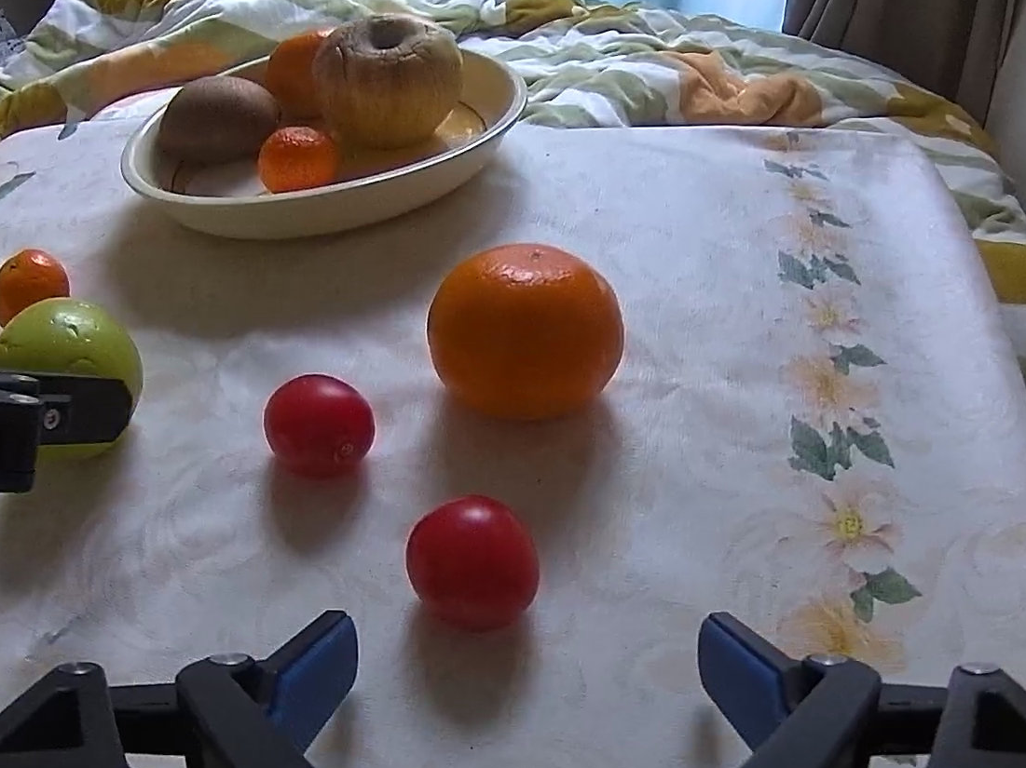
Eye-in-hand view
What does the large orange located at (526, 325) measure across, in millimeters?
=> approximately 56 mm
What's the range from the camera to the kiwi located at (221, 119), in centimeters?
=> approximately 28.5 cm
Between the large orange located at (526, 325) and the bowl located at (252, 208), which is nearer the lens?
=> the large orange
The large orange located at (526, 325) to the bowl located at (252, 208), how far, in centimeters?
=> approximately 12.5 cm
